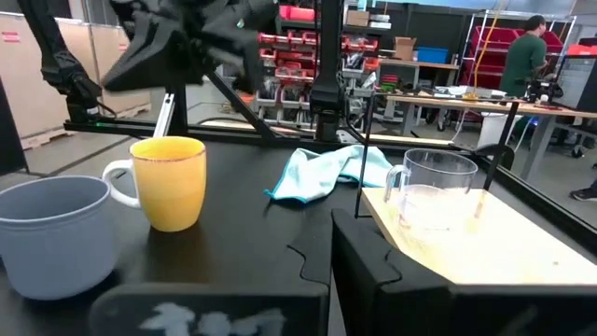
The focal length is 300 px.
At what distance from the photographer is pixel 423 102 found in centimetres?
211.8

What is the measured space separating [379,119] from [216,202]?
9.336 feet

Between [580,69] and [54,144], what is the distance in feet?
15.310

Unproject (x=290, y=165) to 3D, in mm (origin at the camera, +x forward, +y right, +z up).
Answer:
(571, -17, 8)

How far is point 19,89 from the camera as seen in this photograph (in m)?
2.526

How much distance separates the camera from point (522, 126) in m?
3.094

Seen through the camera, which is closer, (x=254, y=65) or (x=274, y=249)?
(x=254, y=65)

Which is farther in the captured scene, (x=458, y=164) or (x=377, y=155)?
(x=377, y=155)

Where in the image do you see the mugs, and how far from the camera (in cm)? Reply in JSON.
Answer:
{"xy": [173, 182], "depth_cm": 33.9}

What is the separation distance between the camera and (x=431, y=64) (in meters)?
3.544

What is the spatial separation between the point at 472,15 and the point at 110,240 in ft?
14.556

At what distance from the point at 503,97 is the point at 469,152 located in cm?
193.5

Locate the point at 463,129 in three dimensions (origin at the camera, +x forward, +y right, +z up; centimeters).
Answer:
(363.1, 196.9, 49.1)

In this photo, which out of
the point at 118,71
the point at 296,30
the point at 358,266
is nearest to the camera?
the point at 358,266

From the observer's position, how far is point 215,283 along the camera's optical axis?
0.305 meters

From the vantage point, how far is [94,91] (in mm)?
720

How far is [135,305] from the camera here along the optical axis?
36 mm

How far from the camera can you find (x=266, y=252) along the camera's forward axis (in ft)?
1.169
